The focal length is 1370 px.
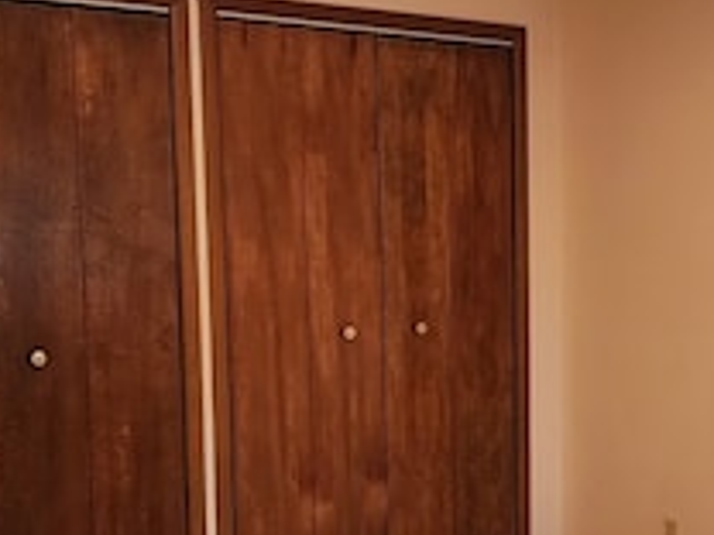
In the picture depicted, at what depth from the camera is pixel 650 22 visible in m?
4.59

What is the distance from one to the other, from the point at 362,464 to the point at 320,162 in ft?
3.27

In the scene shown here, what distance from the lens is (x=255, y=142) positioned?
4277 mm

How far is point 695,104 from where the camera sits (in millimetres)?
4428

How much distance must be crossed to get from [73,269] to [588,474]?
202 centimetres

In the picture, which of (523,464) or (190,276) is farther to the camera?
(523,464)

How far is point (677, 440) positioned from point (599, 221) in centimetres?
84

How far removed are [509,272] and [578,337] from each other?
36cm

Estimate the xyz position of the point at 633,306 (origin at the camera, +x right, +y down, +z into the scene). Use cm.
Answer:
(96, 13, 472)

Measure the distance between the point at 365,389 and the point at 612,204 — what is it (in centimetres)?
109

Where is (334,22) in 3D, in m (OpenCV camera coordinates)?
(-0.06, -0.76, 4.40)

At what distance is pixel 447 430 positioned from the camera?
4.76m

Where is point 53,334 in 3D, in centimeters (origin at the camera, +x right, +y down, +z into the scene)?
(-81, 19, 395)

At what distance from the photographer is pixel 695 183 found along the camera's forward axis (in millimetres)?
4440

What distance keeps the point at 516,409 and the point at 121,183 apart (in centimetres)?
167

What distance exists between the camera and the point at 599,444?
4.89 m

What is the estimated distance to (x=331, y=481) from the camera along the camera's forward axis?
4.49 m

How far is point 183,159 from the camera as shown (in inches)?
162

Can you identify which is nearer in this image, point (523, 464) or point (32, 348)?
point (32, 348)

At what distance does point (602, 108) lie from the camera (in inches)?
189

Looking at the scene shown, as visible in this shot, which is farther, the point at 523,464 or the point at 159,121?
the point at 523,464
